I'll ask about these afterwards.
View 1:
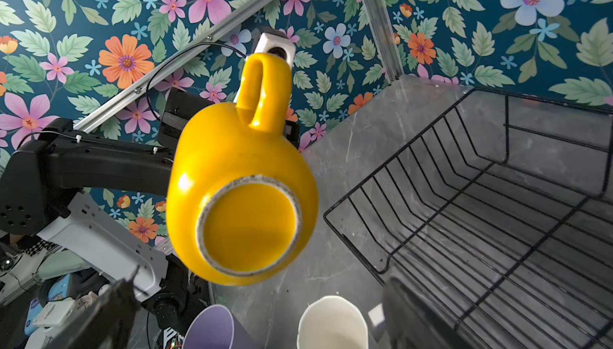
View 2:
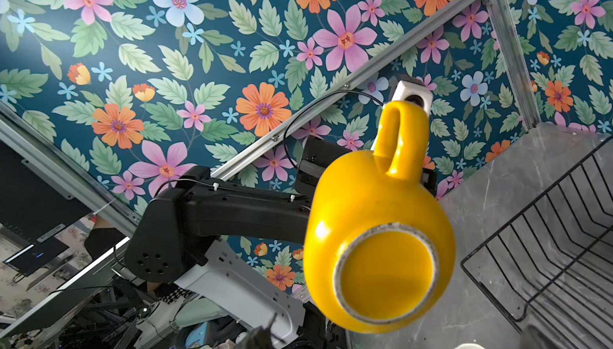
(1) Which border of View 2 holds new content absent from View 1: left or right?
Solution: left
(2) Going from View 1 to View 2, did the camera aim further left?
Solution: yes
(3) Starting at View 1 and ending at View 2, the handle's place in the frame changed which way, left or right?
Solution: right
